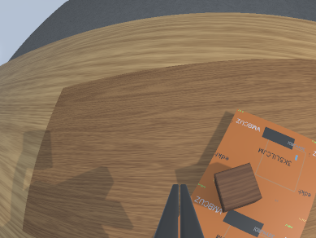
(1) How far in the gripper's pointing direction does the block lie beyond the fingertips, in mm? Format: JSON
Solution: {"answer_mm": 40}
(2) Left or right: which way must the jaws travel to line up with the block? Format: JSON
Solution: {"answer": "right"}
